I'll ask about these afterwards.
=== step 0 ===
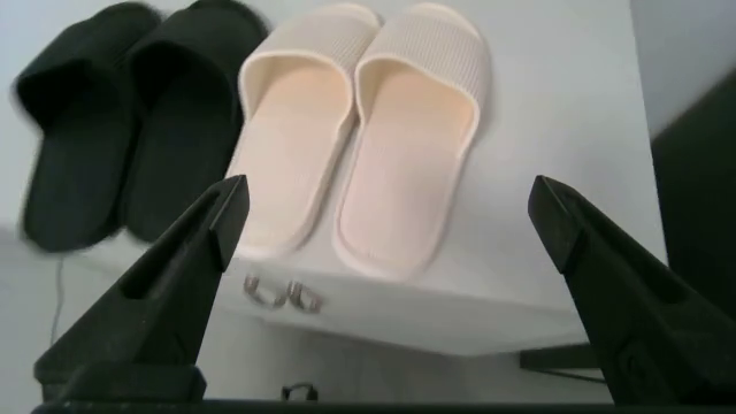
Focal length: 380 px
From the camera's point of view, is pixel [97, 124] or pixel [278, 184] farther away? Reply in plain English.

I'd go with pixel [97, 124].

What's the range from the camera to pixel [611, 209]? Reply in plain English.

Estimated at 275 millimeters.

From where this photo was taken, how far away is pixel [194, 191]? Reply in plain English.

Close to 320 millimeters.

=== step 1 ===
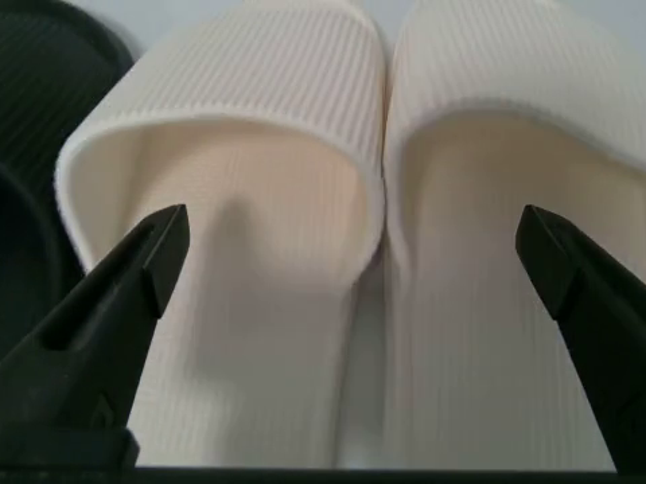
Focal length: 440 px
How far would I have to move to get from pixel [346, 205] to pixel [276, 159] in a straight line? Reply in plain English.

I get 32 millimeters.

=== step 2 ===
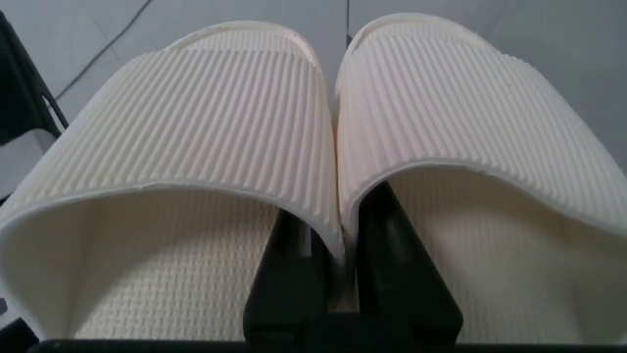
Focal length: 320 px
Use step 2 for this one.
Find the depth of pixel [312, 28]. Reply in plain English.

Maybe 441 millimeters.

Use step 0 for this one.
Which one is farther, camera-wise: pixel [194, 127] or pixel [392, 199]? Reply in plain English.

Looks like pixel [194, 127].

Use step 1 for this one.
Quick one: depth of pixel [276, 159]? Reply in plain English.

Depth: 164 millimeters.

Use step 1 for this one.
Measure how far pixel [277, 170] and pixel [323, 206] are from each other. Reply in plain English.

Close to 22 millimeters.

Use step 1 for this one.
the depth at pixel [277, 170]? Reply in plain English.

It's 164 millimeters away.

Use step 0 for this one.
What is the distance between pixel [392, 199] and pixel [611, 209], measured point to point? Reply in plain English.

That's roughly 162 millimeters.

